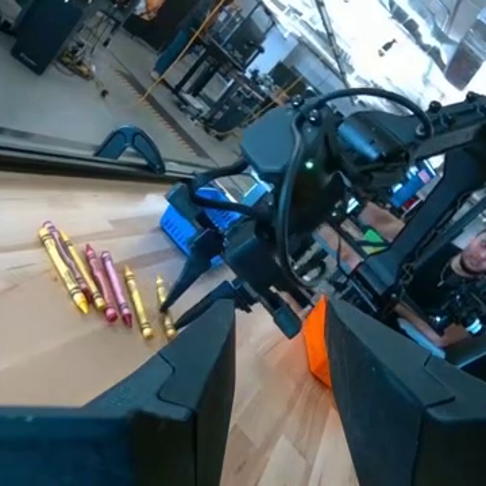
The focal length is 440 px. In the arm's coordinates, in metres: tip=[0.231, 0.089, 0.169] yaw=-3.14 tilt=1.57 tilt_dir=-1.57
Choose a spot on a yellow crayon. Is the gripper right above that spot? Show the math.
Yellow crayon: at (76, 294)
Going straight down, the gripper lands: below the image
Gap right in the image ≈ -0.044 m
Gap up in the image ≈ 0.220 m
Image right, in the arm's axes = (cos(yaw), sin(yaw)) = (cos(-3.14), sin(-3.14)) = (-1.000, -0.002)
Image up, in the arm's axes = (-sin(yaw), cos(yaw)) = (0.002, -1.000)
Move = gap right × image right + gap up × image up = -0.044 × (-1.000, -0.002) + 0.220 × (0.002, -1.000) = (0.044, -0.220) m
New position = tip + move = (0.231, 0.089) + (0.044, -0.220) = (0.275, -0.131) m
Length of the move = √(0.044² + (-0.220)²) = 0.224 m
Lined up (within 0.02 m)? 0.224 ≥ 0.02, so no
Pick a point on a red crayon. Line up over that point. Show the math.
Red crayon: at (95, 263)
Going straight down, the gripper lands: below the image
Gap right in the image ≈ -0.049 m
Gap up in the image ≈ 0.274 m
Image right, in the arm's axes = (cos(yaw), sin(yaw)) = (cos(-3.14), sin(-3.14)) = (-1.000, -0.002)
Image up, in the arm's axes = (-sin(yaw), cos(yaw)) = (0.002, -1.000)
Move = gap right × image right + gap up × image up = -0.049 × (-1.000, -0.002) + 0.274 × (0.002, -1.000) = (0.050, -0.274) m
New position = tip + move = (0.231, 0.089) + (0.050, -0.274) = (0.281, -0.185) m
Length of the move = √(0.050² + (-0.274)²) = 0.279 m
Lined up to begin with (within 0.02 m)? 0.279 ≥ 0.02, so no
